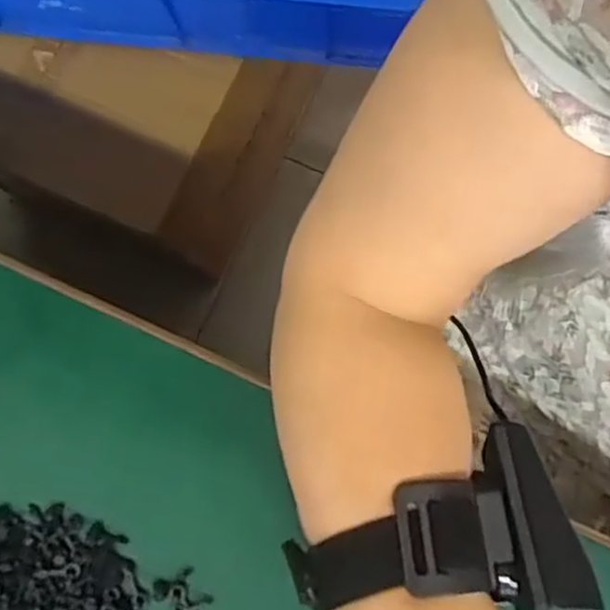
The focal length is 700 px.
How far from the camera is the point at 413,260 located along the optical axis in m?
0.246

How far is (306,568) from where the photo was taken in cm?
26.3

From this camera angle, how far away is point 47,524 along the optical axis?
315 millimetres

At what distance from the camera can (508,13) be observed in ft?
0.557

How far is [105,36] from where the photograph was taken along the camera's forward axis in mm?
659

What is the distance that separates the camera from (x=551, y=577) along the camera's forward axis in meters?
0.265

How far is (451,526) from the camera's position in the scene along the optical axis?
0.251 metres

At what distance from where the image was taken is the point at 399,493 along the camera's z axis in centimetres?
25.6

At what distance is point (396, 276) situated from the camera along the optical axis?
253 mm
